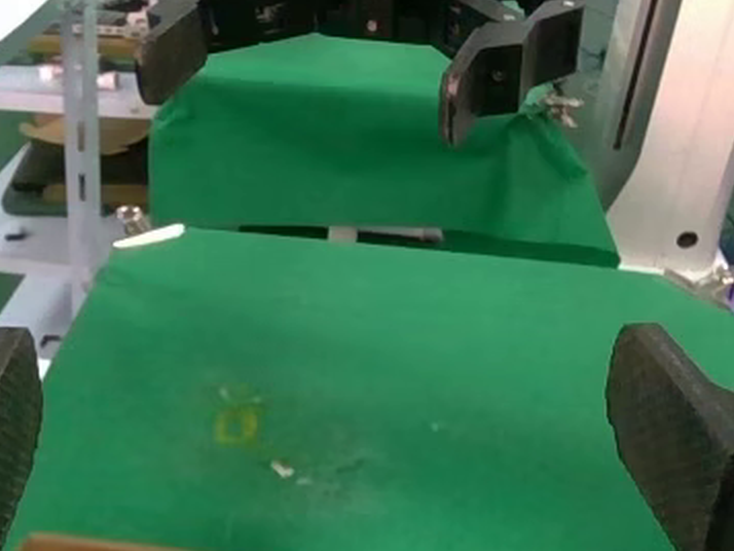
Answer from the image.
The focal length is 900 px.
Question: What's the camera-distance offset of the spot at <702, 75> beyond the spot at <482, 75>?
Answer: about 5.2 ft

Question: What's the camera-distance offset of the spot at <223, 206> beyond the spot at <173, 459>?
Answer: about 2.5 ft

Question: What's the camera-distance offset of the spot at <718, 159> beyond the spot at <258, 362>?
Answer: about 3.9 ft

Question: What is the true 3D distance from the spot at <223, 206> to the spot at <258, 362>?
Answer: about 2.3 ft

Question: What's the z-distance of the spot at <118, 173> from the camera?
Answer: about 5.2 ft

